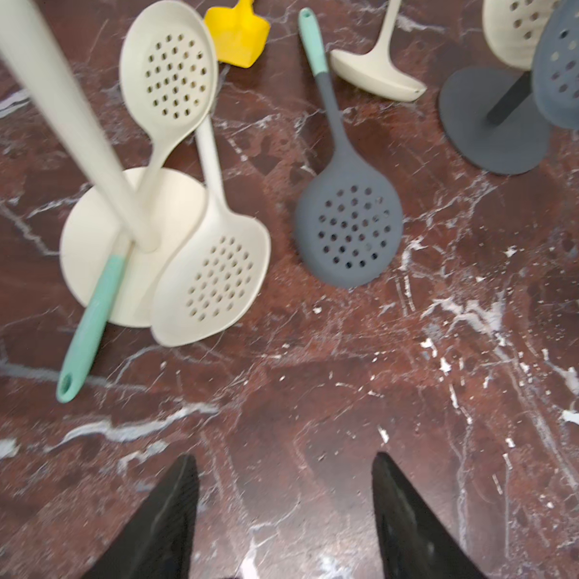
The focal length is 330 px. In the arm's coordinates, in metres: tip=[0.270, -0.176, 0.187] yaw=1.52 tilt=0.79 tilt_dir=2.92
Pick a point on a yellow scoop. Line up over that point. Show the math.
Yellow scoop: pixel (239, 29)
Where the gripper would land: (250, 424)
Gap right in the picture: about -0.025 m
Gap up in the picture: about 0.370 m
Picture right, in the arm's axes = (cos(yaw), sin(yaw)) = (cos(1.52), sin(1.52)) = (0.051, 0.999)
Picture up, in the arm's axes = (-sin(yaw), cos(yaw)) = (-0.999, 0.051)
Move = gap right * picture right + gap up * picture up = -0.025 * (0.051, 0.999) + 0.370 * (-0.999, 0.051) = (-0.371, -0.006) m
Goal = tip + move = (0.270, -0.176) + (-0.371, -0.006) = (-0.101, -0.182) m
Distance to move = sqrt((-0.371)^2 + (-0.006)^2) = 0.371 m
Already lined up (within 0.02 m)? 0.371 >= 0.02, so no
